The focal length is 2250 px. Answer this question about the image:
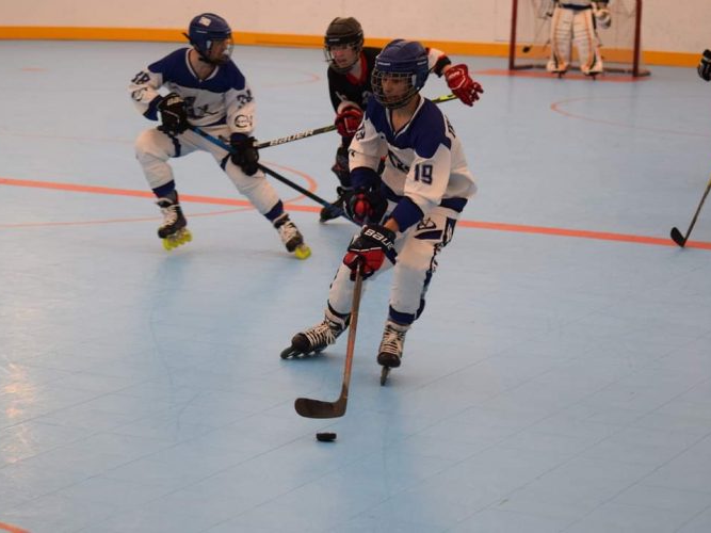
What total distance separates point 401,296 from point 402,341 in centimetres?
24

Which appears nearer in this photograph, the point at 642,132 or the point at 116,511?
the point at 116,511

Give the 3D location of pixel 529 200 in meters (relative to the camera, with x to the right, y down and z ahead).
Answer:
(1.21, -0.46, 15.65)

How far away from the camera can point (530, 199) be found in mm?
15714

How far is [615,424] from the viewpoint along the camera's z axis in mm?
8188

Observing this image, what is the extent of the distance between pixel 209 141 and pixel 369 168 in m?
3.86

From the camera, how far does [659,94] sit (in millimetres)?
26273

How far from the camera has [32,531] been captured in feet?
21.2

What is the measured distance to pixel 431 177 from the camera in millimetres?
8595

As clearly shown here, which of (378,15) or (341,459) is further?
(378,15)

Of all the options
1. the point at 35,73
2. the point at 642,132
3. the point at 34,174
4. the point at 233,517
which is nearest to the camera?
the point at 233,517

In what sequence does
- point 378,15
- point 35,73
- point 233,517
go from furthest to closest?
point 378,15
point 35,73
point 233,517

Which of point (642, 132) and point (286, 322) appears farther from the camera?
point (642, 132)

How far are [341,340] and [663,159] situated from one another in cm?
901

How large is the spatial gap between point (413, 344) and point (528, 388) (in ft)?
3.83

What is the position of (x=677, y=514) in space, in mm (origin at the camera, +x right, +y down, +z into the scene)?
(969, 746, 6772)

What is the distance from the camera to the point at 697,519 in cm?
670

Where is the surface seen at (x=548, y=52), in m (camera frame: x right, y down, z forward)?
(2.75, -3.04, 32.04)

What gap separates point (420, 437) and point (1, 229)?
6.18 metres

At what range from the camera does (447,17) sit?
113ft

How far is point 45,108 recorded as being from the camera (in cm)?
2337

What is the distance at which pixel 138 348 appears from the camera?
9.72 metres

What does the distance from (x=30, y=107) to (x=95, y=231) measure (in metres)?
10.0
